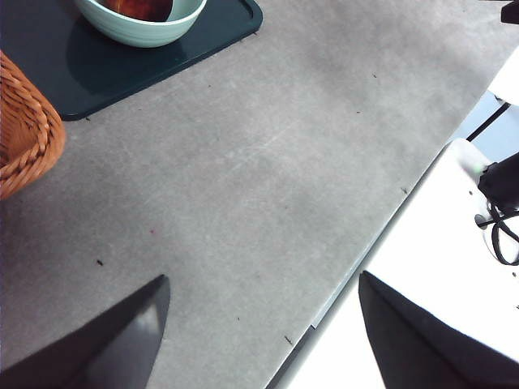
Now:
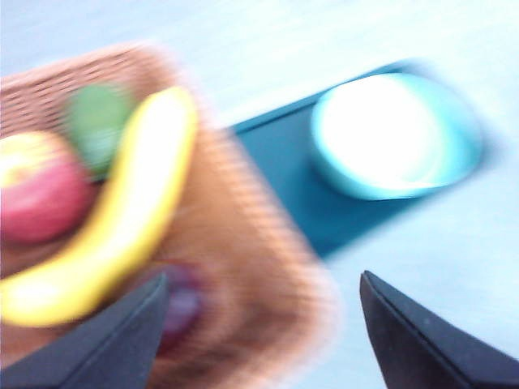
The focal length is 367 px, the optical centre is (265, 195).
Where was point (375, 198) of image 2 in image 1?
[140, 52]
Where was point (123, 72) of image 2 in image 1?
out of view
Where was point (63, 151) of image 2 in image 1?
out of view
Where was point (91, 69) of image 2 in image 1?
out of view
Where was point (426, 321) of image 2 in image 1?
on the gripper
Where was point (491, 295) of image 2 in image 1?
[248, 136]
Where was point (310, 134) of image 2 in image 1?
out of view
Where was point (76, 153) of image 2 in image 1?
out of view
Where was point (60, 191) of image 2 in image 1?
out of view
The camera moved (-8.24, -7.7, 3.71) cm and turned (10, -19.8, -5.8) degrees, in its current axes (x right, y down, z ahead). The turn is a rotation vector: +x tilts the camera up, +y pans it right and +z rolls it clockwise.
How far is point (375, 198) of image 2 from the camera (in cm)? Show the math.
Same point in image 1: (140, 52)
Lens distortion: small
Without the rotation = (140, 52) rotated by (-10, 19.8, 5.8) degrees = (285, 122)
Parallax in x = 285 - 375 = -90 px
Pixels from centre = 285 - 265 = 20 px
Depth = (focal length × move right - pixels from centre × move ahead) / parallax = (367 × (-8.24) - 20 × 3.71) / (-90) = (-3024.08 - 74.2) / (-90) = -3098.28 / (-90) = 34.4 cm
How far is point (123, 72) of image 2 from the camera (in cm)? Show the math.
Same point in image 1: out of view, so can't triangulate
Depth by eye ≈ 31.5 cm
